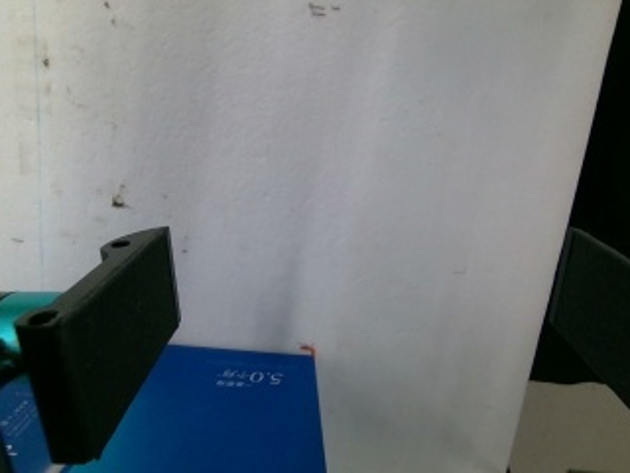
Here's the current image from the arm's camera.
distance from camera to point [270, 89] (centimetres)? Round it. 22
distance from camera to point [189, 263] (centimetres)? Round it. 24
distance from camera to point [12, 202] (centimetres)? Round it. 23
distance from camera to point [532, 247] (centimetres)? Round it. 25
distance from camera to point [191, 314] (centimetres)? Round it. 25
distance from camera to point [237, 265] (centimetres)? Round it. 24
